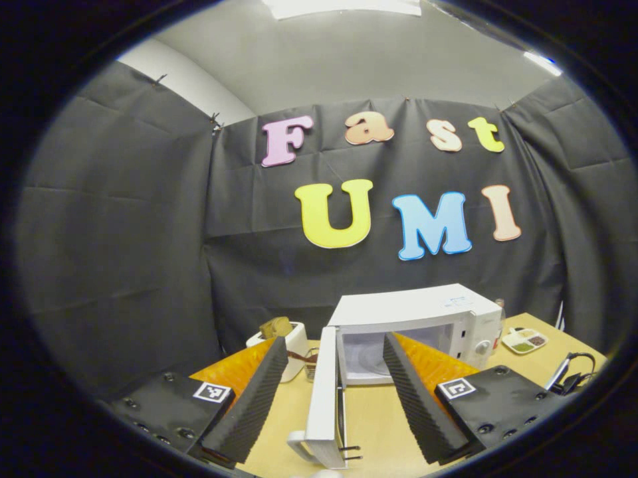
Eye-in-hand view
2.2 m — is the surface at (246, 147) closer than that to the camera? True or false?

true

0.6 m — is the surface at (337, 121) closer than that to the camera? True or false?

false

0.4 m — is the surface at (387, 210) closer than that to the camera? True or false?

false

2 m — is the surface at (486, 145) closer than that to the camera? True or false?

true

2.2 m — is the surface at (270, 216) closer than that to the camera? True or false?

true

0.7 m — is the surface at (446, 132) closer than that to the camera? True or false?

false

